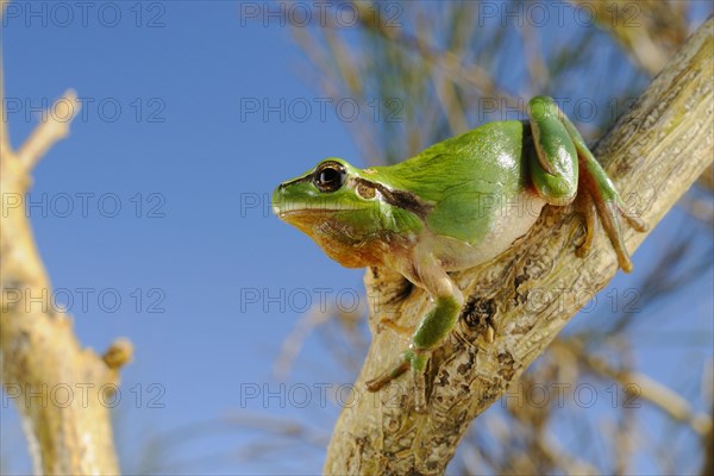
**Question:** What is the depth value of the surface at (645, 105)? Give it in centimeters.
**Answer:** 17.0 centimeters

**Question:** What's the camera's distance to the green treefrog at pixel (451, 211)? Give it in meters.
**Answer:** 0.155 meters

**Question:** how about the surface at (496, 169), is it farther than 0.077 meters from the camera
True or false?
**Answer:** true

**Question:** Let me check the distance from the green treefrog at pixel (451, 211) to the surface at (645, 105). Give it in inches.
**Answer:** 1.4 inches

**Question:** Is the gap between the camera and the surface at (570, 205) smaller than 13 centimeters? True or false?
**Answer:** false

